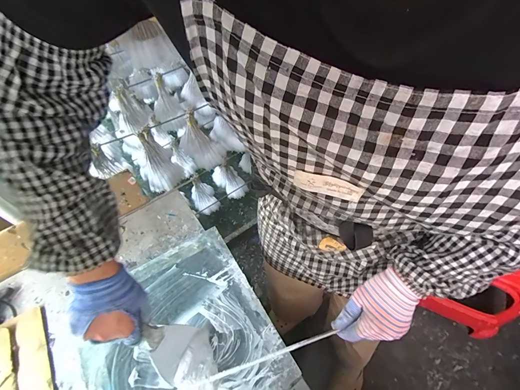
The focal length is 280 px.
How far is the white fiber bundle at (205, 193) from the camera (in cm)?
134.4
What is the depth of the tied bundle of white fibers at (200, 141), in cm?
96.4
